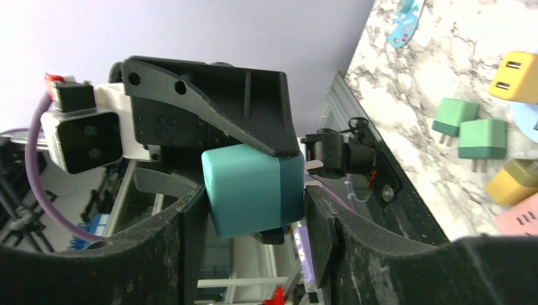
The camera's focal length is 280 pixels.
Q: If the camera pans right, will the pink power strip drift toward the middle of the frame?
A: Yes.
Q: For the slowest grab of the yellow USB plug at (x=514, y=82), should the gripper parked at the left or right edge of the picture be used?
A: Left.
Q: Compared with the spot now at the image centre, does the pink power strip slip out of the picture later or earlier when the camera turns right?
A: Later.
